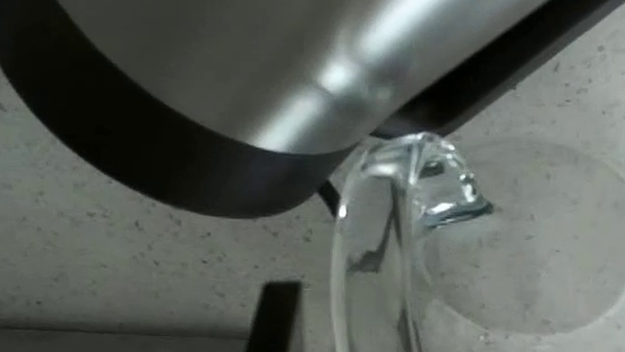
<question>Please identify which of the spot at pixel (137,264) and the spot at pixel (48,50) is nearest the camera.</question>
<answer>the spot at pixel (48,50)</answer>
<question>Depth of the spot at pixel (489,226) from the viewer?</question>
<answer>355 mm</answer>
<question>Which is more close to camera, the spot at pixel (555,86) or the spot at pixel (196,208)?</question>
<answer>the spot at pixel (196,208)</answer>
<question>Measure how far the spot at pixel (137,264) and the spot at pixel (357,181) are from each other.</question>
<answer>135 mm</answer>
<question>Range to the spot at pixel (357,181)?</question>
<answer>353 mm</answer>
